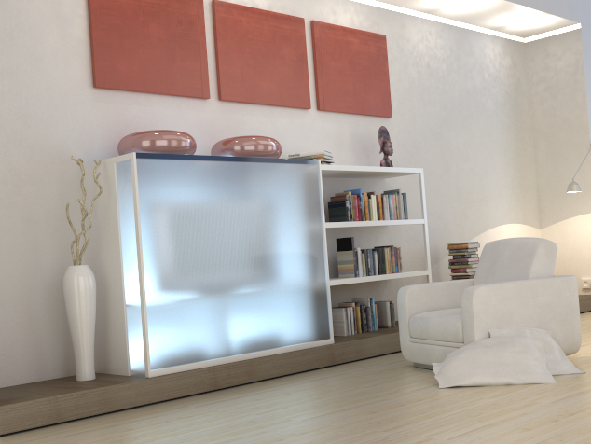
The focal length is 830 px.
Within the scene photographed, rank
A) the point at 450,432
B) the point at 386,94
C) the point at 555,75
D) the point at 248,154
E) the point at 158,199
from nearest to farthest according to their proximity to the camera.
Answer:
the point at 450,432
the point at 158,199
the point at 248,154
the point at 386,94
the point at 555,75

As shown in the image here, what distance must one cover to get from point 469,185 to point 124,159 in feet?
15.4

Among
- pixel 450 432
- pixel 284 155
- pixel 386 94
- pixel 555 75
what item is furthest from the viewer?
pixel 555 75

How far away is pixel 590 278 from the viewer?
938 centimetres

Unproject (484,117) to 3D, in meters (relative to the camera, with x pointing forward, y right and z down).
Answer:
(9.16, 2.09, -1.16)

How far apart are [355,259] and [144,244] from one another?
2.31 meters

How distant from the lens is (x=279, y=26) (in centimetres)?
701

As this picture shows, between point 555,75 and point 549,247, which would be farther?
point 555,75

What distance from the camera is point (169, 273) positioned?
17.2ft

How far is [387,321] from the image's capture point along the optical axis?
7.14m

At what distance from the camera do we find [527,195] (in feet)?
31.7

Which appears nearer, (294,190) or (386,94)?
(294,190)

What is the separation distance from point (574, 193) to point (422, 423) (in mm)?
6251

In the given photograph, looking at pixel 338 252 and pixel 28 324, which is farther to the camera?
pixel 338 252

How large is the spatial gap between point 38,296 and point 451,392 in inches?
105

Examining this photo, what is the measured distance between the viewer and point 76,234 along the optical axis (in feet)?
17.1

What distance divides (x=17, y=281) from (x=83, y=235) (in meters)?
0.55

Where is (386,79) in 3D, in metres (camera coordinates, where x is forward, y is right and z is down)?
(7.95, 0.87, -1.36)

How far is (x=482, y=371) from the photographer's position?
4865 millimetres

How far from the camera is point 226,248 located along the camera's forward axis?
558 cm

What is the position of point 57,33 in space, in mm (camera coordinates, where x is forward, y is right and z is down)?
(5590, -1605, -1271)

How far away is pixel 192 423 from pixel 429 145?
4849mm

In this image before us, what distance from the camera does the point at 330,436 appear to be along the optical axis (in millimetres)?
3813
